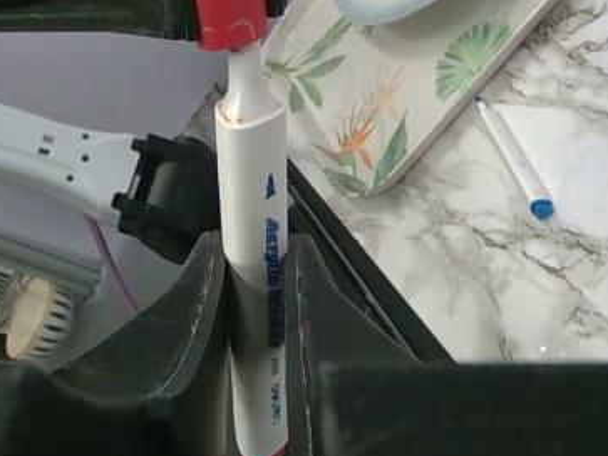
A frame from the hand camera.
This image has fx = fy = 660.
1. What's the range from the camera to the spot at pixel x=446, y=218? A rough figure will do.
It's about 45 cm away.
2. Is the spot at pixel x=260, y=176 farther from the camera than the spot at pixel x=427, y=124, or is it the other way around?
The spot at pixel x=427, y=124 sits farther back.
3. Tell me the distance between the camera and the spot at pixel x=458, y=331. A rough figure will do.
The camera is 41 cm from the spot at pixel x=458, y=331.
